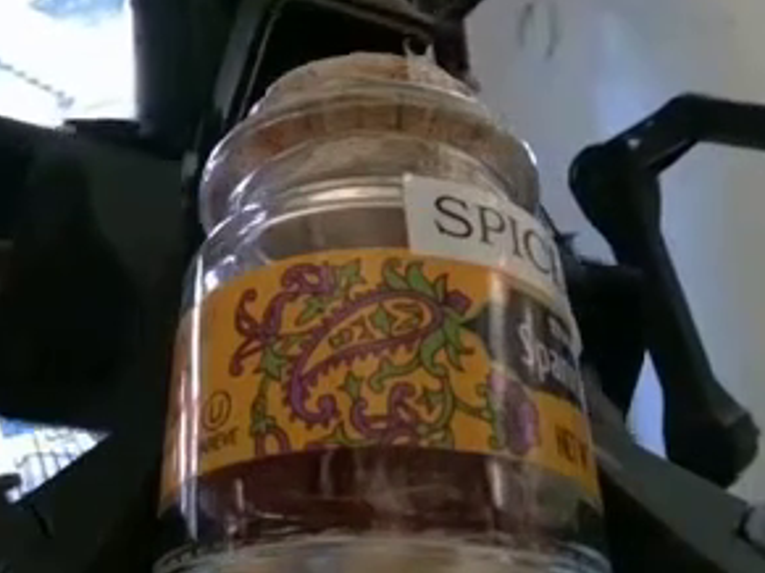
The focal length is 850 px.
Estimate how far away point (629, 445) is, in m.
0.087
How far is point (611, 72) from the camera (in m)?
2.585
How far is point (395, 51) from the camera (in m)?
0.216
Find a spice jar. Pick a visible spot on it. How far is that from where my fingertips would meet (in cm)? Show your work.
Where the fingertips would meet: at (351, 433), depth ≈ 11.0 cm
Spice jar: at (379, 482), depth ≈ 6.8 cm
Ahead = object depth - fingertip depth = 6.8 - 11.0 = -4.2 cm
Right of the fingertips ≈ -0.2 cm
Down from the fingertips ≈ -0.3 cm
Total distance = √(ahead² + right² + down²) = √((-4.2)² + (-0.2)² + (-0.3)²) = 4.2 cm
